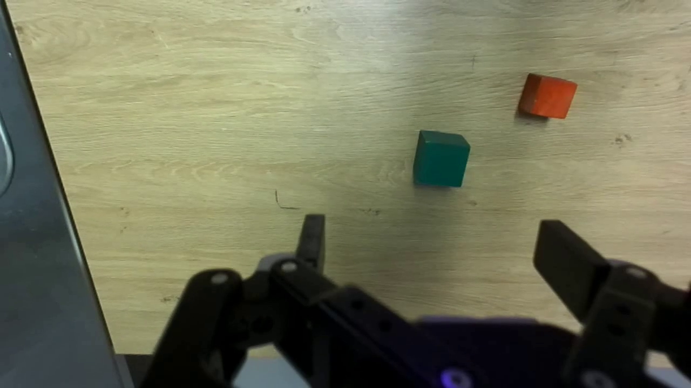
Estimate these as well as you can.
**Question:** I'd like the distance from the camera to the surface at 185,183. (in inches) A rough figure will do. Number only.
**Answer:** 20

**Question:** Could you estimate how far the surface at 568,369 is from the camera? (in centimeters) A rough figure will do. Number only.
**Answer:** 7

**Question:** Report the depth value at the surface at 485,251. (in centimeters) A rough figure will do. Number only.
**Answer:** 54

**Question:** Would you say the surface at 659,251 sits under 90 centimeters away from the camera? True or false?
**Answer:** true

